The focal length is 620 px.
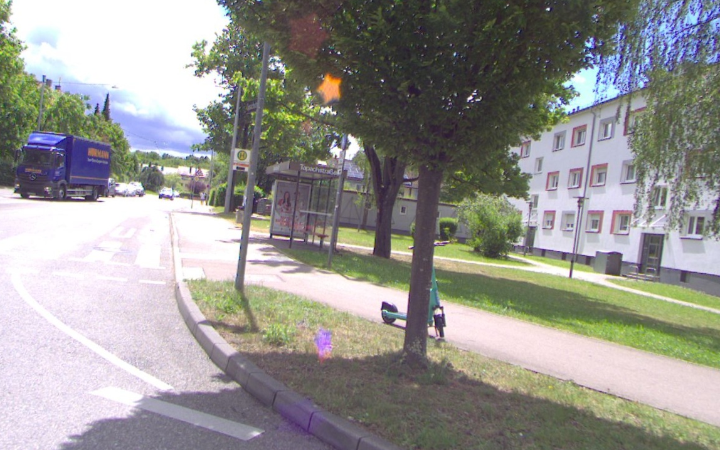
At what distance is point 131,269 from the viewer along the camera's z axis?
1153 cm

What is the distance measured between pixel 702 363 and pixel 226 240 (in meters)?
13.4

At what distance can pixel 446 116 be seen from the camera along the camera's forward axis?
5.19 metres

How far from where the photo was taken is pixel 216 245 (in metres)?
16.9

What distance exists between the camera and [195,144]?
4442cm

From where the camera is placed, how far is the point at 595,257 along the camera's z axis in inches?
1534

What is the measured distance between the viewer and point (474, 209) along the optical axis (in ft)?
124

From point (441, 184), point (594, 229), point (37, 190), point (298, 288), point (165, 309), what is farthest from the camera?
point (594, 229)

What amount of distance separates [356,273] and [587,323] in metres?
4.67

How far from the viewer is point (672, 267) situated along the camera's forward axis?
1235 inches

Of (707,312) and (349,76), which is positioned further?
(707,312)

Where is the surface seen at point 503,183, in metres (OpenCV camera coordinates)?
(4.74, -1.32, 21.17)

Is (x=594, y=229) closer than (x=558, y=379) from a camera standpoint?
No

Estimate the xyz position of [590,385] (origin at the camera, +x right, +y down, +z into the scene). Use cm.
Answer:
(238, 161, 668)

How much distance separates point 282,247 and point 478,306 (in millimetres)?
8456

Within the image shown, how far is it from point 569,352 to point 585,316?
4.90m

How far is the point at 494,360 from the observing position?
24.1 feet

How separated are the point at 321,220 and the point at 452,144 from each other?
1714 cm

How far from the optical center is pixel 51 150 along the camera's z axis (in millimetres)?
35255

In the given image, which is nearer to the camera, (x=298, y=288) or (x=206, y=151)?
(x=298, y=288)

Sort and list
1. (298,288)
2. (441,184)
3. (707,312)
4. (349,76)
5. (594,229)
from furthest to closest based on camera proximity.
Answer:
1. (594,229)
2. (707,312)
3. (298,288)
4. (441,184)
5. (349,76)

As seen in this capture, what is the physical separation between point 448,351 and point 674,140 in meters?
12.6

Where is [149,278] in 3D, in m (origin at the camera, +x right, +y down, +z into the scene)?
(-3.77, 0.92, 10.75)
